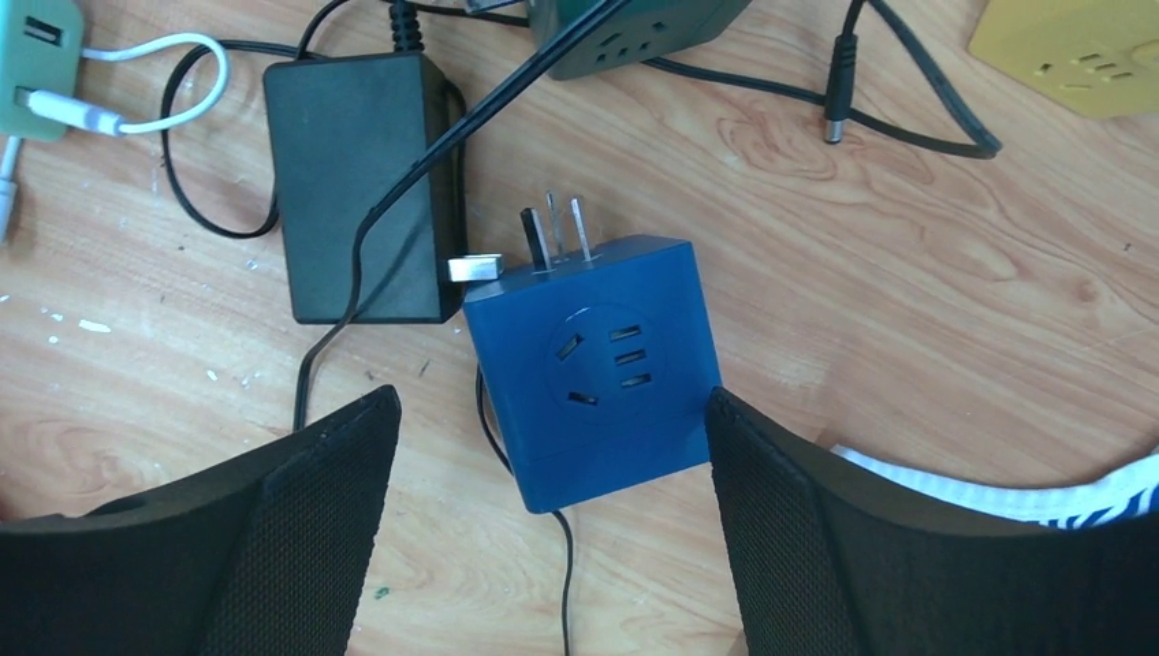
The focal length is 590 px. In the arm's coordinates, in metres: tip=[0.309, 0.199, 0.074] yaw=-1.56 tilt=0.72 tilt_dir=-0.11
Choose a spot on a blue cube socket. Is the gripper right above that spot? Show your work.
Blue cube socket: pixel (589, 328)
Spot straight below the gripper: (550, 401)
Error right in the image ~ 0.009 m
Error up in the image ~ 0.019 m
Image right, in the arm's axes = (cos(yaw), sin(yaw)) = (cos(-1.56), sin(-1.56)) = (0.011, -1.000)
Image up, in the arm's axes = (-sin(yaw), cos(yaw)) = (1.000, 0.011)
Move = error right * image right + error up * image up = 0.009 * (0.011, -1.000) + 0.019 * (1.000, 0.011) = (0.019, -0.009) m
New position = tip + move = (0.309, 0.199) + (0.019, -0.009) = (0.328, 0.190) m
Length of the move = sqrt(0.019**2 + (-0.009)**2) = 0.021 m
Lined up (within 0.02 m)? 0.021 >= 0.02, so no
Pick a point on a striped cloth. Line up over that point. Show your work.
Striped cloth: pixel (1121, 498)
Spot straight below the gripper: (550, 401)
Error right in the image ~ 0.235 m
Error up in the image ~ -0.063 m
Image right, in the arm's axes = (cos(yaw), sin(yaw)) = (cos(-1.56), sin(-1.56)) = (0.011, -1.000)
Image up, in the arm's axes = (-sin(yaw), cos(yaw)) = (1.000, 0.011)
Move = error right * image right + error up * image up = 0.235 * (0.011, -1.000) + (-0.063) * (1.000, 0.011) = (-0.060, -0.236) m
New position = tip + move = (0.309, 0.199) + (-0.060, -0.236) = (0.249, -0.037) m
Length of the move = sqrt((-0.060)**2 + (-0.236)**2) = 0.244 m
Lined up already (within 0.02 m)? 0.244 >= 0.02, so no
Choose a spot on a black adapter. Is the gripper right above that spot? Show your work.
Black adapter: pixel (360, 110)
Spot straight below the gripper: (550, 401)
Error right in the image ~ -0.049 m
Error up in the image ~ 0.075 m
Image right, in the arm's axes = (cos(yaw), sin(yaw)) = (cos(-1.56), sin(-1.56)) = (0.011, -1.000)
Image up, in the arm's axes = (-sin(yaw), cos(yaw)) = (1.000, 0.011)
Move = error right * image right + error up * image up = -0.049 * (0.011, -1.000) + 0.075 * (1.000, 0.011) = (0.074, 0.050) m
New position = tip + move = (0.309, 0.199) + (0.074, 0.050) = (0.383, 0.249) m
Length of the move = sqrt(0.074**2 + 0.050**2) = 0.089 m
Lined up (within 0.02 m)? 0.089 >= 0.02, so no
